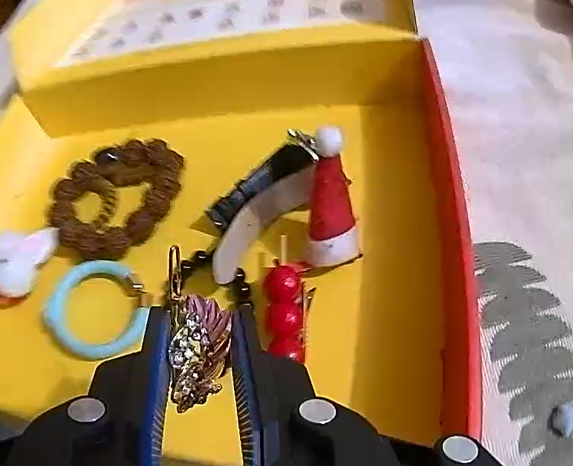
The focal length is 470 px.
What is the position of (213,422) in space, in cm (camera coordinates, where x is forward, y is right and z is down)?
(21.3, -3.2, 9.1)

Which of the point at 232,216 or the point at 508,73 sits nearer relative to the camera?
the point at 232,216

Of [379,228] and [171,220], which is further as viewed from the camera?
[171,220]

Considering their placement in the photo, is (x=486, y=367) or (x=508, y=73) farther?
(x=508, y=73)

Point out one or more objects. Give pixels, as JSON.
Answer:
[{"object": "red bead string", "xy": [285, 317]}]

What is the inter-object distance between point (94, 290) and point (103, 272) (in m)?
0.01

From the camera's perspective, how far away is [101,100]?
13.56 inches

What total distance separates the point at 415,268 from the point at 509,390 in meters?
0.08

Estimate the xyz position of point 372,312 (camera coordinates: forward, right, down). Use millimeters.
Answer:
(233, 44, 40)

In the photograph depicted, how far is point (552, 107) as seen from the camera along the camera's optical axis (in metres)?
0.29

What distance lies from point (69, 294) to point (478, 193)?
0.846 ft

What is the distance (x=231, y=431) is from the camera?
20.9cm

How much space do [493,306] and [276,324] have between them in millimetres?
112

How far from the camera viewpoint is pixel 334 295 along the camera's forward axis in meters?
0.24

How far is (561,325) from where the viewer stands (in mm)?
214

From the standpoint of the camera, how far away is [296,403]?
0.273ft

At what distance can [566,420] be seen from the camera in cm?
18.7

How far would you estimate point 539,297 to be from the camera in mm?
224
